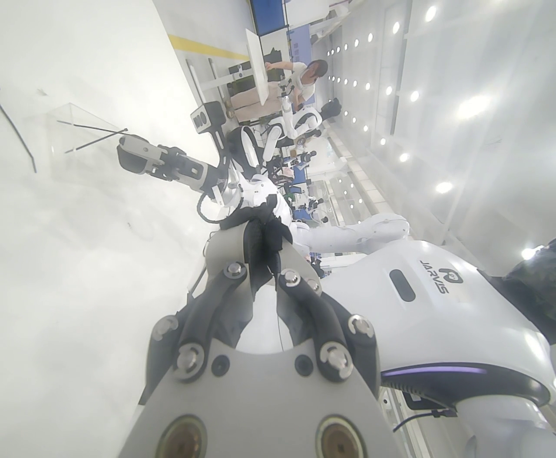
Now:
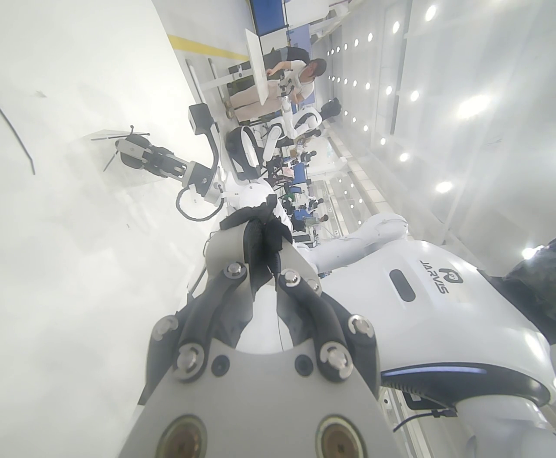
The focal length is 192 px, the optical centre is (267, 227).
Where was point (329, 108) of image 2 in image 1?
[329, 108]
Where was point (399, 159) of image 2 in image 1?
[399, 159]
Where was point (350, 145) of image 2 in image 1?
[350, 145]
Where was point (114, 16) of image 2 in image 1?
[114, 15]
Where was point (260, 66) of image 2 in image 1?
[260, 66]
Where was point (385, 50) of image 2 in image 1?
[385, 50]
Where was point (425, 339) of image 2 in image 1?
[425, 339]
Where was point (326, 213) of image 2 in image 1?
[326, 214]
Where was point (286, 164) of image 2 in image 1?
[285, 164]
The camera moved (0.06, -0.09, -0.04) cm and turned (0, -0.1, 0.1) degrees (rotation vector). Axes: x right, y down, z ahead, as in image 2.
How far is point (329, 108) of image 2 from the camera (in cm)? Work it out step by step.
Match in image 1: (329, 108)
Lens distortion: small
Corrected for the turn = (329, 108) rotated by (0, 0.1, -0.1) degrees = (329, 108)
Parallax in x = 329 − 329 = 0 px, too small to triangulate
Depth by eye ≈ 249.8 cm
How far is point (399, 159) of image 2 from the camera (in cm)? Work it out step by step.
Match in image 1: (399, 159)
Lens distortion: small
Corrected for the turn = (399, 159) rotated by (0, 0.1, -0.1) degrees = (399, 159)
Parallax in x = 399 − 399 = 0 px, too small to triangulate
Depth by eye ≈ 470.3 cm
